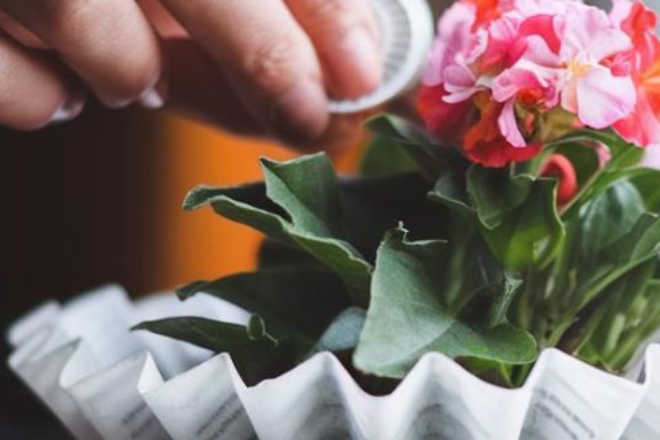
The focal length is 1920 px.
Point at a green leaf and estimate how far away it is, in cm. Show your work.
Position in the image: (294, 213)
Endpoints: (197, 187), (372, 267)
Apparent span = √((372 − 197)² + (267 − 187)²) = 192 px
Real span ≈ 3.9 cm
Depth = focal length × real span ÷ apparent span = 1920 × 3.9 ÷ 192 = 39.0 cm
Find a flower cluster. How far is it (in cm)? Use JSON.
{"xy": [553, 74], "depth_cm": 38.3}
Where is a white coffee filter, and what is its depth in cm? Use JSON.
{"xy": [440, 412], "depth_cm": 36.6}
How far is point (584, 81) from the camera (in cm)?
38.3
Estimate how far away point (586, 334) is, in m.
0.417
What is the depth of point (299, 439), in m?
0.370
